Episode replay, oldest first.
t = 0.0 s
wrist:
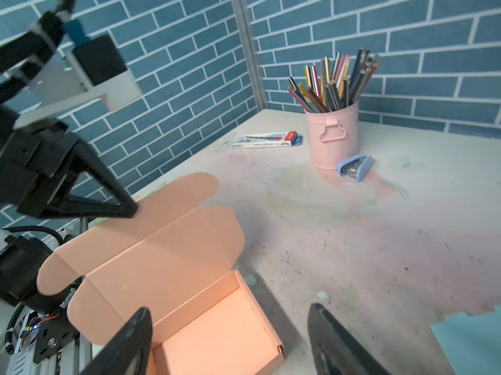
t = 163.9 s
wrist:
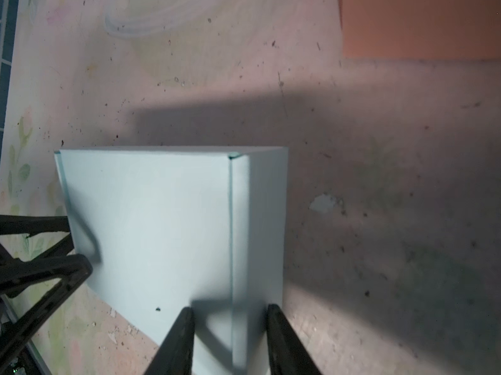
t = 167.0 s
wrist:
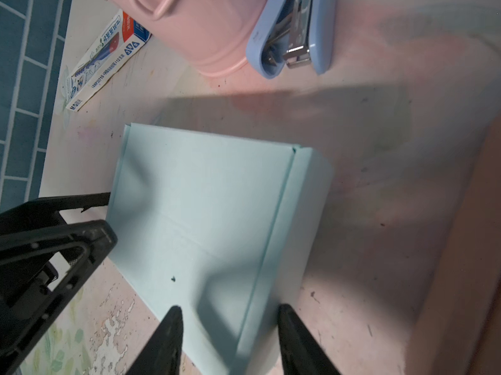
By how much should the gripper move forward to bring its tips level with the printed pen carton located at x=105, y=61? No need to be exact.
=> 10 in.
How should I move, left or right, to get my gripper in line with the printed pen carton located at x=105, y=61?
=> Left.
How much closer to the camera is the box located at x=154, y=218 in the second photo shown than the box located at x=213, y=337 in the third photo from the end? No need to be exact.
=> 7 in.
